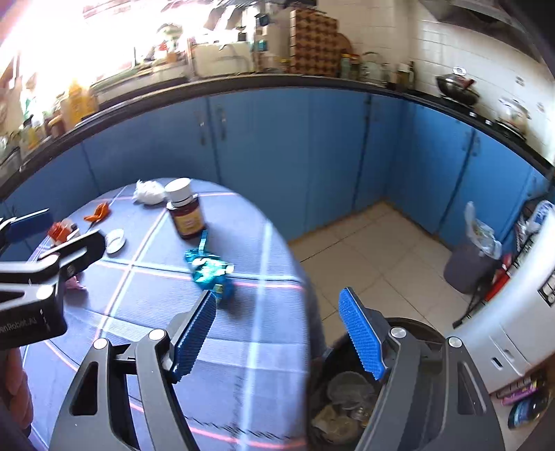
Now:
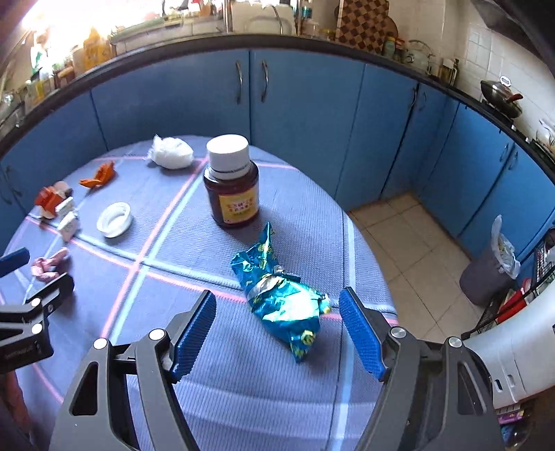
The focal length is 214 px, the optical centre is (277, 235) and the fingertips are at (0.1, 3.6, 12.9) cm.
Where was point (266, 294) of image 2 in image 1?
[199, 268]
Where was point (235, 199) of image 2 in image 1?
[185, 218]
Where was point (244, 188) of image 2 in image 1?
[190, 211]
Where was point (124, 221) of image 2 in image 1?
[120, 241]
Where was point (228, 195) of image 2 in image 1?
[180, 216]
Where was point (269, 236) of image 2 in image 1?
[206, 237]
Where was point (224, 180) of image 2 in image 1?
[178, 207]
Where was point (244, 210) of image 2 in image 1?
[193, 225]
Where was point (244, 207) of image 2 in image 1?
[192, 223]
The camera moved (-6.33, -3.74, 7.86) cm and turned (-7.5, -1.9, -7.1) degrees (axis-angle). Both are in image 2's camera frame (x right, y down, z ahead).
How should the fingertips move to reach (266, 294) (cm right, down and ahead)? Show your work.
Same point in image 1: (199, 268)
Lens distortion: small
Without the rotation = (199, 268) rotated by (7.5, 1.9, 7.1) degrees = (206, 230)
Disparity in y = 230 − 294 = -64 px
Pixels from centre = 230 − 235 = -5 px
Depth = (focal length × move down − pixels from centre × move ahead) / disparity = (214 × (-3.74) − (-5) × 7.86) / (-64) = (-800.36 − (-39.3)) / (-64) = -761.06 / (-64) = 11.9 cm
Right of the camera = (x − centre x) × depth / focal length = (266 − 277) × 11.9 / 214 = -0.6 cm
Down from the camera = (y − centre y) × depth / focal length = (294 − 235) × 11.9 / 214 = 3.3 cm
Offset = (right, down, depth) − fingertips = (-0.6, 3.3, 11.9) − (0.1, 3.6, 12.9) = (-0.7, -0.3, -1.0) cm
Between the fingers? yes
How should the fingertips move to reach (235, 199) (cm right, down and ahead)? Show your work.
Same point in image 1: (185, 218)
Lens distortion: too large to triangulate
Depth by eye ≈ 15.5 cm
Right of the camera = (x − centre x) × depth / focal length = (235 − 277) × 15.5 / 214 = -3.0 cm
Down from the camera = (y − centre y) × depth / focal length = (199 − 235) × 15.5 / 214 = -2.6 cm
Offset = (right, down, depth) − fingertips = (-3.0, -2.6, 15.5) − (0.1, 3.6, 12.9) = (-3.1, -6.2, 2.6) cm
Between the fingers? no
